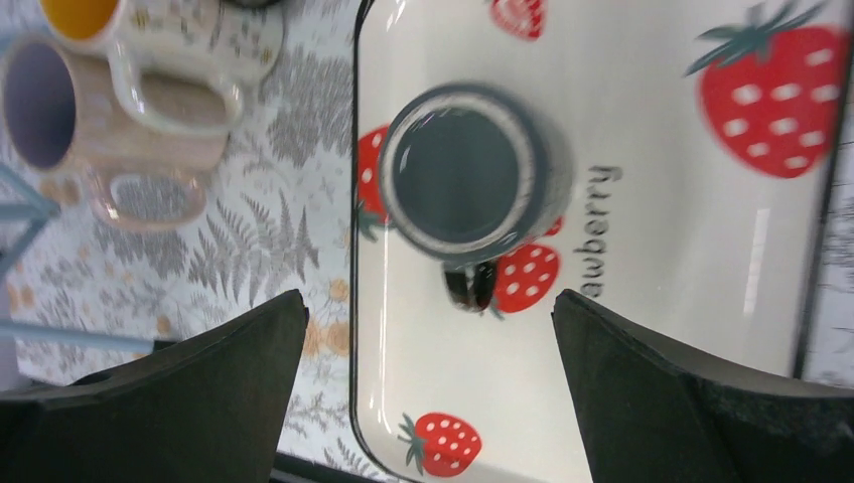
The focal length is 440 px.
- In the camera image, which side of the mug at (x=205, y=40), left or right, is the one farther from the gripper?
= left
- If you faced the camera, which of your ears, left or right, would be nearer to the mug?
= right
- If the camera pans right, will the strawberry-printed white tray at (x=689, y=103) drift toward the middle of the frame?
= yes
